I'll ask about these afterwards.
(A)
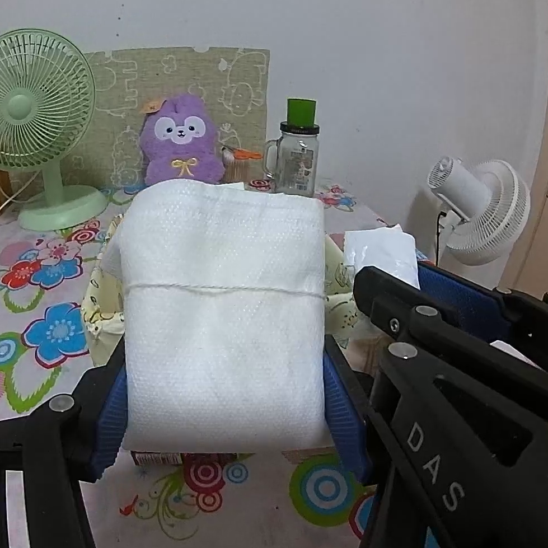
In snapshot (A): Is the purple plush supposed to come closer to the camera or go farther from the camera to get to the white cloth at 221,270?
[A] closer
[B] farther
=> A
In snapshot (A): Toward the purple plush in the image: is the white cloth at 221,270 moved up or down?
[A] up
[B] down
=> A
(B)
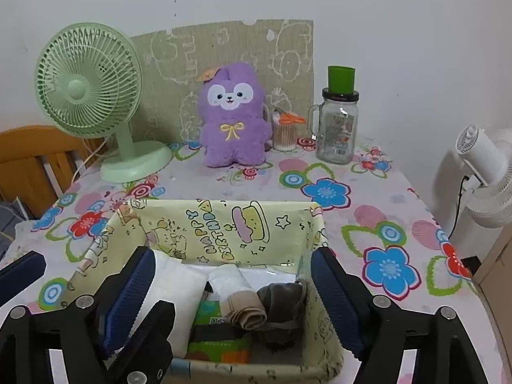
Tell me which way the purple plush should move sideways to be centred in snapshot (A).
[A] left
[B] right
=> B
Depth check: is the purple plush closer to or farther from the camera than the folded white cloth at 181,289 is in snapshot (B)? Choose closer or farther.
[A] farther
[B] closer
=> A
